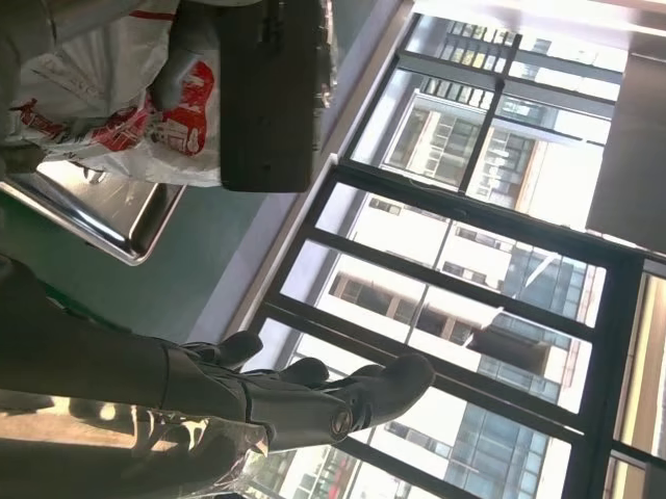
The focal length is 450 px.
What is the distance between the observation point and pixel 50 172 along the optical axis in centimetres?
26.8

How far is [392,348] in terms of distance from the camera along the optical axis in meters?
1.99

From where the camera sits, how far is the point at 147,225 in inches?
14.12

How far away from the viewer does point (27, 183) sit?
0.836 feet

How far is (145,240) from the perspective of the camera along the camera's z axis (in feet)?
1.17

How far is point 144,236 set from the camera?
0.36 meters

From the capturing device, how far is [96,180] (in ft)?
0.99
